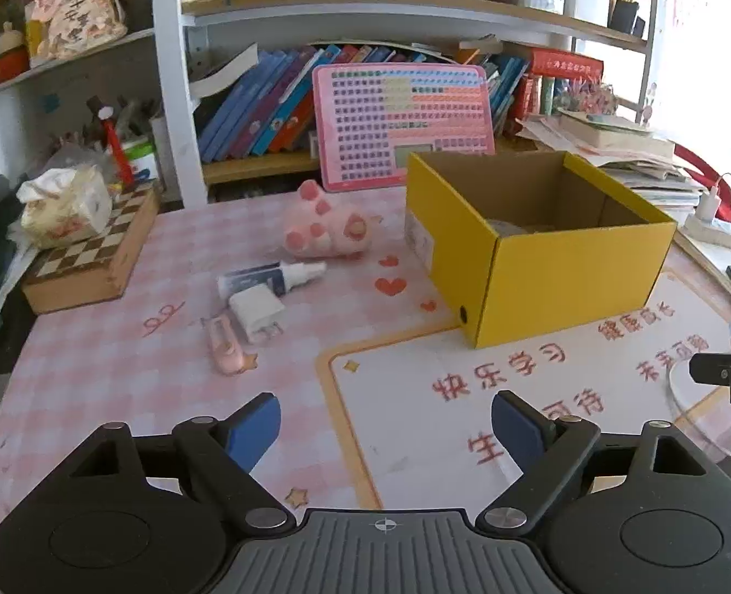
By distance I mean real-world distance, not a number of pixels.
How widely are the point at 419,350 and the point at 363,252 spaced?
0.571 feet

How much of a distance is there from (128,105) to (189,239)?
1.063 feet

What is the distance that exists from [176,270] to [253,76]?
0.36 m

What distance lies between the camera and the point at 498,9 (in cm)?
55.0

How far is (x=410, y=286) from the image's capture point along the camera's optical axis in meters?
0.45

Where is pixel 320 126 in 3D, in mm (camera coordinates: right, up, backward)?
(-74, 271, -612)

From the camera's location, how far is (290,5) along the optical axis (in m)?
0.56

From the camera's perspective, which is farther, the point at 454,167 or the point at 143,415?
the point at 454,167

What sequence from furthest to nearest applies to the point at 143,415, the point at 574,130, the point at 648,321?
1. the point at 574,130
2. the point at 648,321
3. the point at 143,415

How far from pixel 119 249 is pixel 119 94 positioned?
510 millimetres

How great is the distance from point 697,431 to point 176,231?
69.0cm

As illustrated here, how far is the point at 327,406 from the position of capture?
31.9cm

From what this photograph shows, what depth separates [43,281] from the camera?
391mm

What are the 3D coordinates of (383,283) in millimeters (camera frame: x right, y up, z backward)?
(20, 14, -448)

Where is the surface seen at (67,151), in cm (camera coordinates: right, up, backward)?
(-52.4, 25.1, -54.1)

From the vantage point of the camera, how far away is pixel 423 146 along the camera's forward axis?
65.9 centimetres

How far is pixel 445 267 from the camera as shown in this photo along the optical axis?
1.326 feet

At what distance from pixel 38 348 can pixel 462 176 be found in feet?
1.84

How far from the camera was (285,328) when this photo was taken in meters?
0.39

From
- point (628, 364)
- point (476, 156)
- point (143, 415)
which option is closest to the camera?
point (143, 415)

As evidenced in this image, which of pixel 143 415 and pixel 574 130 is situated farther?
pixel 574 130

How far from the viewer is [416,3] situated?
58.7 centimetres

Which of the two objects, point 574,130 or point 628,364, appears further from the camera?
point 574,130
